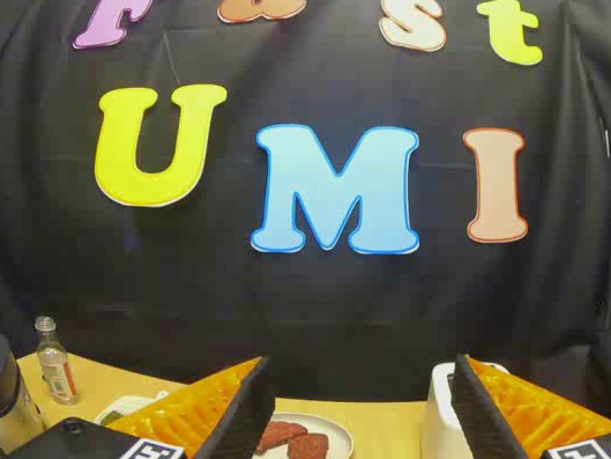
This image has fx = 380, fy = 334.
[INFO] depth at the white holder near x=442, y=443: 36.1 centimeters
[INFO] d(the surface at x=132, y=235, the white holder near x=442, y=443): 73.7 centimeters
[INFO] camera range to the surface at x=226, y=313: 77.6 centimeters
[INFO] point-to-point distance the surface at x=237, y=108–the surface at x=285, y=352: 61.2 centimeters
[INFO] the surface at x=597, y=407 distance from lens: 61.4 centimeters
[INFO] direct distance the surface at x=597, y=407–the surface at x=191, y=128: 124.4 centimeters
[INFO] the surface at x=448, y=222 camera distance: 78.9 centimeters
